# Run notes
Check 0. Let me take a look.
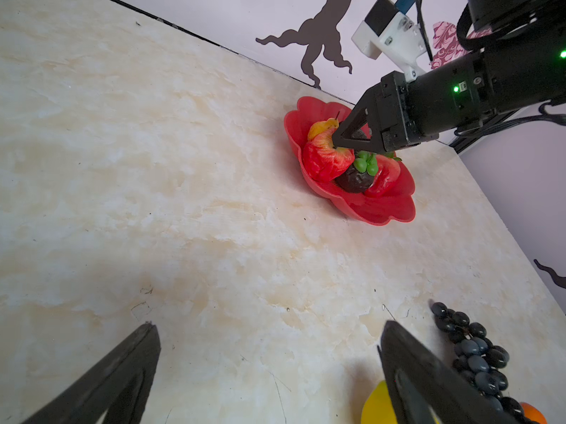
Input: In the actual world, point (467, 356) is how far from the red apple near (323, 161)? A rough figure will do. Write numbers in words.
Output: two hundred eighty-four millimetres
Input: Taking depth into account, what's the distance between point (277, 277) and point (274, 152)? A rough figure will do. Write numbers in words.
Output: one hundred eighty-seven millimetres
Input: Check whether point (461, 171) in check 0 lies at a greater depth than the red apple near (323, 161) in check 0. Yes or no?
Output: yes
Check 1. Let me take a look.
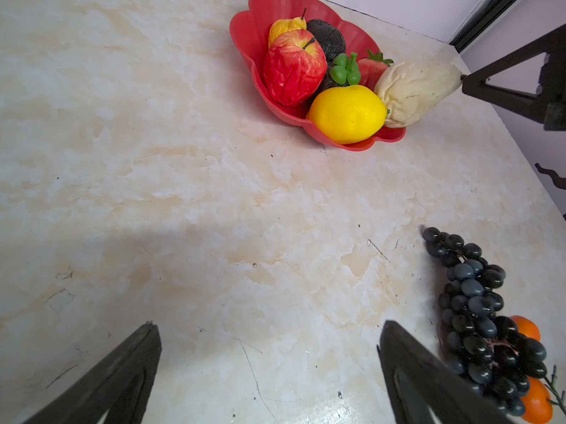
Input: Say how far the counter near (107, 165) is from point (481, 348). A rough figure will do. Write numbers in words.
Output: three hundred seventy-five millimetres
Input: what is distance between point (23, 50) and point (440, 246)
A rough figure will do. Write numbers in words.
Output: four hundred eighty-four millimetres
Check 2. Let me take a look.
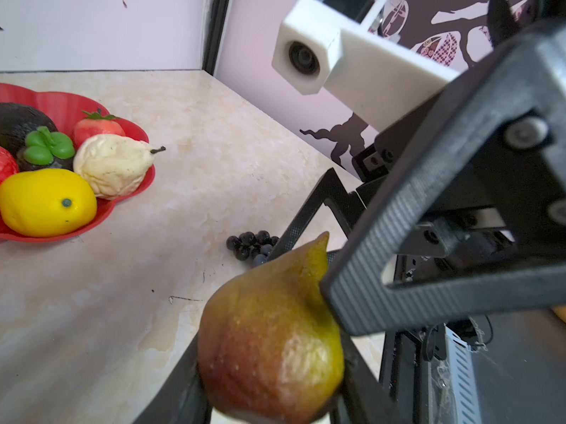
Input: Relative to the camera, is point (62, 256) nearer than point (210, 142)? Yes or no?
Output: yes
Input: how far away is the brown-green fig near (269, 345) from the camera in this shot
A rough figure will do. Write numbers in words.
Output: sixty-four millimetres
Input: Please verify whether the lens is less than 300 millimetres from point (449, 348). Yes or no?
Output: no
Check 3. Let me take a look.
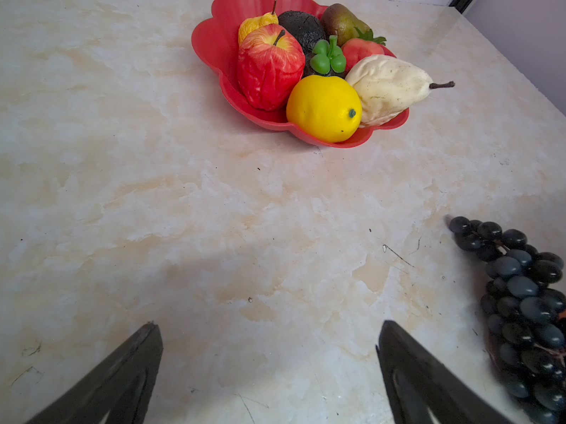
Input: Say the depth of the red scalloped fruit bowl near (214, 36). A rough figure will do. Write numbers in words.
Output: two hundred fifty millimetres
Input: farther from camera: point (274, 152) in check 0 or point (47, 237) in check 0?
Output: point (274, 152) in check 0
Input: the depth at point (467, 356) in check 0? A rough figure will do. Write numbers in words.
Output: three hundred eleven millimetres
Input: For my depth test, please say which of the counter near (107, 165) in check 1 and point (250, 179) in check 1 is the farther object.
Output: point (250, 179) in check 1
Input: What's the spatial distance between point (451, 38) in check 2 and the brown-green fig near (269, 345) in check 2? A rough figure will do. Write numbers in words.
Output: six hundred seventy-eight millimetres
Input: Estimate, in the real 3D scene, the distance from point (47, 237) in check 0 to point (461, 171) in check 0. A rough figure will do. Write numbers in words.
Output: eight hundred eighty-one millimetres
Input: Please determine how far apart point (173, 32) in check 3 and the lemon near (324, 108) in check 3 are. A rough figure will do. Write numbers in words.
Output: two hundred forty millimetres
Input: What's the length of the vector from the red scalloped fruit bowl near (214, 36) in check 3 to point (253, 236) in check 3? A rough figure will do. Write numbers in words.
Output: two hundred eleven millimetres
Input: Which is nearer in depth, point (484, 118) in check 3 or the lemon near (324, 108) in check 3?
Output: the lemon near (324, 108) in check 3
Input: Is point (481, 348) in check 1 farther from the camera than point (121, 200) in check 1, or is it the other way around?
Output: point (481, 348) in check 1
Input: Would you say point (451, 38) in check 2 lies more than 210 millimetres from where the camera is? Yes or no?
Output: yes
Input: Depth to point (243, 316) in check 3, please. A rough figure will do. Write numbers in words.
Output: one hundred eighty-five millimetres
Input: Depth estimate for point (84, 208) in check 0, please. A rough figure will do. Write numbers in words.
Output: two hundred eleven millimetres
